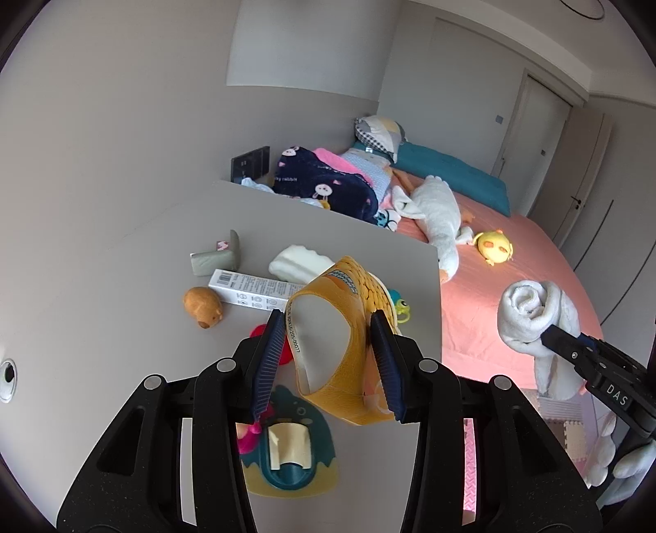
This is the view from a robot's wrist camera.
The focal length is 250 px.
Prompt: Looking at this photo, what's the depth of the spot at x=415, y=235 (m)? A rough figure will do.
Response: 1.06 m

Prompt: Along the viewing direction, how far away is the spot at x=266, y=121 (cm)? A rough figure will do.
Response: 60 cm

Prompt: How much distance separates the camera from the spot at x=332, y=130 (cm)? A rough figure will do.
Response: 122 cm

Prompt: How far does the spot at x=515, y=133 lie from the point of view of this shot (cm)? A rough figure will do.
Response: 285 cm

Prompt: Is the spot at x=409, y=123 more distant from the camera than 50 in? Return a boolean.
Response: true

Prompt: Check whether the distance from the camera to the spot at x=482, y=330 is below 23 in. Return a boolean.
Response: false

